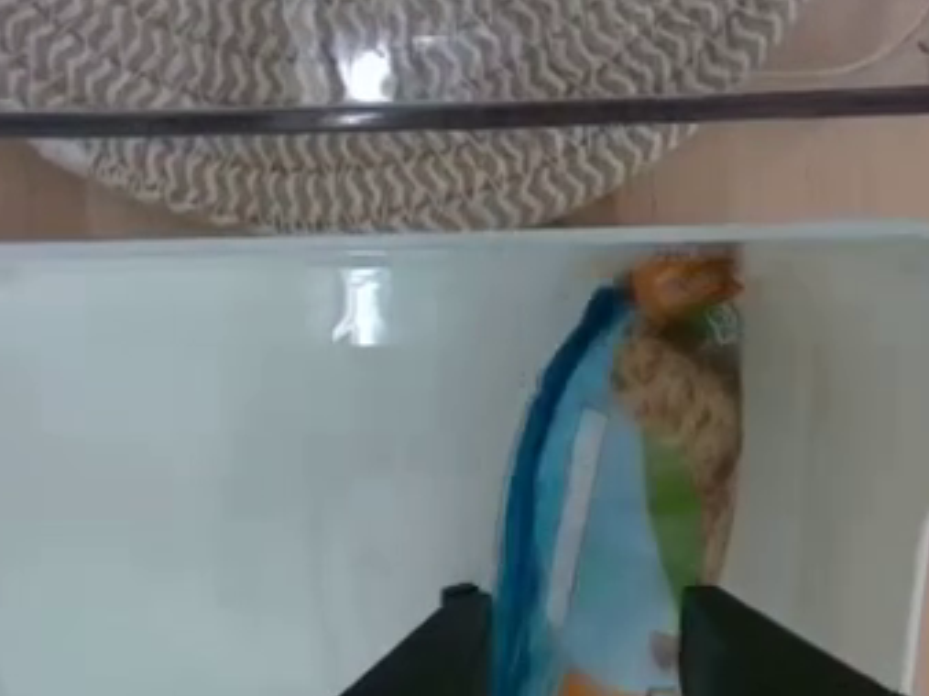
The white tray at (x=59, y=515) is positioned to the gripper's left.
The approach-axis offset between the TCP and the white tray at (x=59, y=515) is 7 centimeters.
